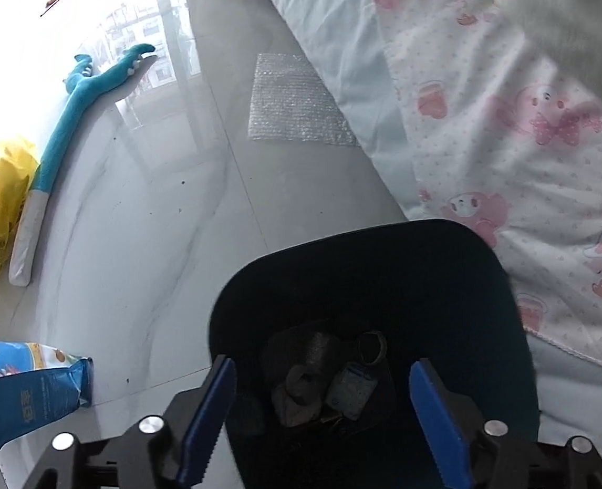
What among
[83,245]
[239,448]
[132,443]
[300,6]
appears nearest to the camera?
[132,443]

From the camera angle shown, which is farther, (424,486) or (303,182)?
(303,182)

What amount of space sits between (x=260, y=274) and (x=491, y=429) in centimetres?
16.0

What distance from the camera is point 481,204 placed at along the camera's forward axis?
0.218 m

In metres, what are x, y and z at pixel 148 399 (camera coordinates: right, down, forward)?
(-0.235, 0.227, 0.408)

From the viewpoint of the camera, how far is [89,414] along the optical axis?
385 mm

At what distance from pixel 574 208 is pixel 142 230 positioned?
564 mm

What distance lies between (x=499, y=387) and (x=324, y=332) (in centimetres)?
26.7

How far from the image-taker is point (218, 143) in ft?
1.894

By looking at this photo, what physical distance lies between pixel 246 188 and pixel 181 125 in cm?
21.0

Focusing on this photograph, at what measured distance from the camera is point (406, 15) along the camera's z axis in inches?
8.69

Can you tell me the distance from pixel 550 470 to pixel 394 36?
31.3 cm

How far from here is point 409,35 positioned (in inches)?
8.83

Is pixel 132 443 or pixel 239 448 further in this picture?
pixel 239 448

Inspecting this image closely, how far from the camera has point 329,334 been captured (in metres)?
0.447

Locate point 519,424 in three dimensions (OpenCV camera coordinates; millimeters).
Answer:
(176, 142, 187)

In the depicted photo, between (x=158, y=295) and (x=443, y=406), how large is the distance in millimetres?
472

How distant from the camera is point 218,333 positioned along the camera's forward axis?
0.185 meters

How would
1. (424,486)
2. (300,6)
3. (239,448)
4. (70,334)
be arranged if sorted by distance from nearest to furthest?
(239,448), (424,486), (300,6), (70,334)

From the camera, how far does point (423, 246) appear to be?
23.9cm

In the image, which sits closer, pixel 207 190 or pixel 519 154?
pixel 519 154

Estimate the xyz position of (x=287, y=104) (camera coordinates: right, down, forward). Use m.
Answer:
(-0.031, -0.288, 0.622)

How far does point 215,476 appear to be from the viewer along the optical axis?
14.89 inches
